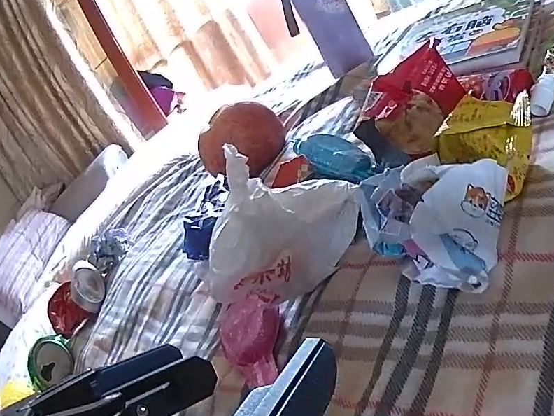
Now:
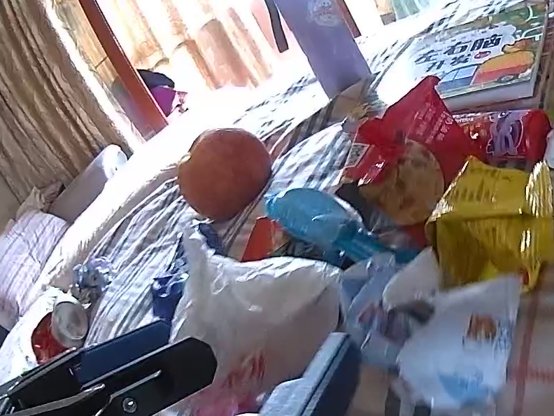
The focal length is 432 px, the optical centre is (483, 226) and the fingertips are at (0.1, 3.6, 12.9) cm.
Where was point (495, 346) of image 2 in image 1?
[487, 216]
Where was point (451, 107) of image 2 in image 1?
[449, 67]
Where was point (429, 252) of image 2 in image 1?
[433, 155]
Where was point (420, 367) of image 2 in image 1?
[426, 228]
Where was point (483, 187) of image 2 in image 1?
[476, 112]
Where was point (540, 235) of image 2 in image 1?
[522, 139]
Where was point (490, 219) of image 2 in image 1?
[482, 130]
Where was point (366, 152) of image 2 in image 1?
[380, 98]
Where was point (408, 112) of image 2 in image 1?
[414, 67]
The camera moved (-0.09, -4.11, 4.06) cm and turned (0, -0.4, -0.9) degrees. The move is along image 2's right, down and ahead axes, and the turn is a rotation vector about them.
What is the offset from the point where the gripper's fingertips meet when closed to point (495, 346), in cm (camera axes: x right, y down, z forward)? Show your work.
In image 1: (487, 216)
Lens distortion: small
With the camera's turn undone = (487, 216) rotated by (0, 0.4, 0.9) degrees = (490, 216)
Disparity in y = 216 − 346 = -130 px
Pixels from centre = 216 − 226 = -10 px
Depth = (focal length × move down − pixels from centre × move ahead) ÷ disparity = (432 × (-4.11) − (-10) × 4.06) ÷ (-130) = (-1775.52 − (-40.6)) ÷ (-130) = -1734.92 ÷ (-130) = 13.3 cm
Right of the camera = (x − centre x) × depth ÷ focal length = (495 − 483) × 13.3 ÷ 432 = 0.4 cm
Down from the camera = (y − centre y) × depth ÷ focal length = (346 − 226) × 13.3 ÷ 432 = 3.7 cm
Offset = (right, down, depth) − fingertips = (0.4, 3.7, 13.3) − (0.1, 3.6, 12.9) = (0.3, 0.1, 0.4) cm
Between the fingers? yes
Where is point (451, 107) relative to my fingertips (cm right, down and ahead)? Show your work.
In image 1: (449, 67)
Lens distortion: too large to triangulate
Estimated depth ≈ 29.7 cm
Right of the camera ≈ -2.2 cm
Down from the camera ≈ -8.4 cm
Offset = (right, down, depth) − fingertips = (-2.2, -8.4, 29.7) − (0.1, 3.6, 12.9) = (-2.3, -12.0, 16.8) cm
Between the fingers? no
